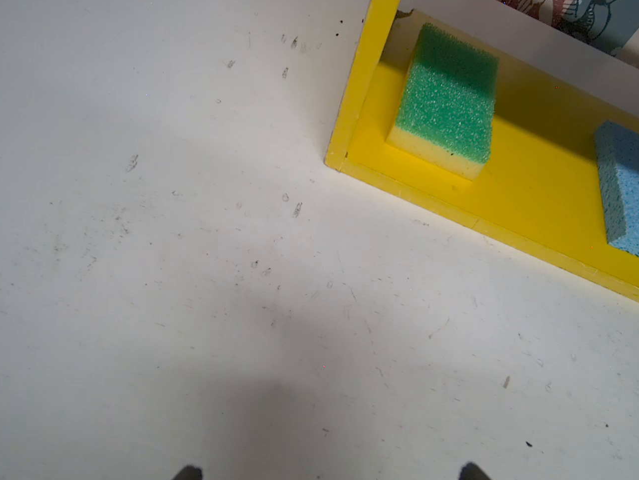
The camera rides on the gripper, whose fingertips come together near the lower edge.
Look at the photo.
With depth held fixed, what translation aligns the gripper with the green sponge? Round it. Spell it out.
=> eight centimetres to the right / nine centimetres up
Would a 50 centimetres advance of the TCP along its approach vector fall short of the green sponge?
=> no
